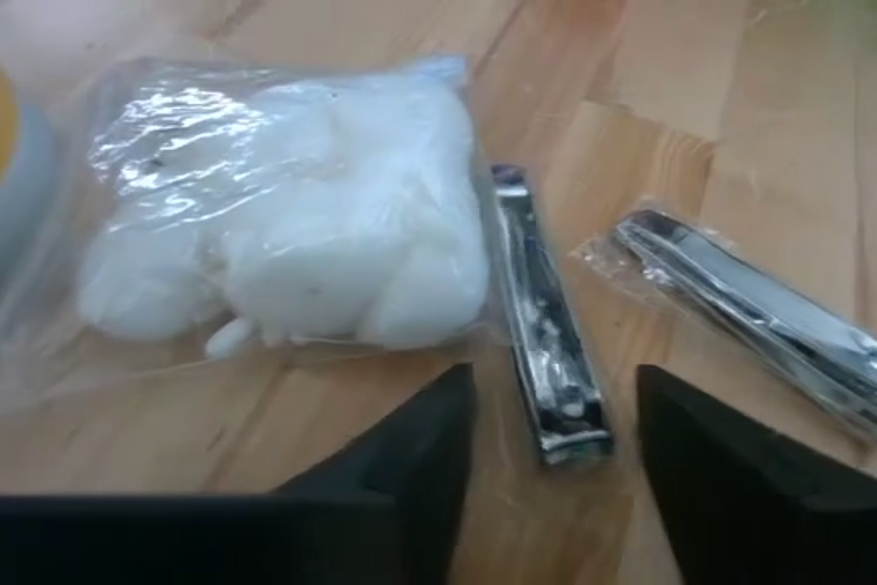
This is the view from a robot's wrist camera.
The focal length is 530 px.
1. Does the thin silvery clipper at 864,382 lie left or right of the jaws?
The thin silvery clipper at 864,382? right.
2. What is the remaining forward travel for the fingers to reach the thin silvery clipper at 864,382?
6 millimetres in the pointing direction.
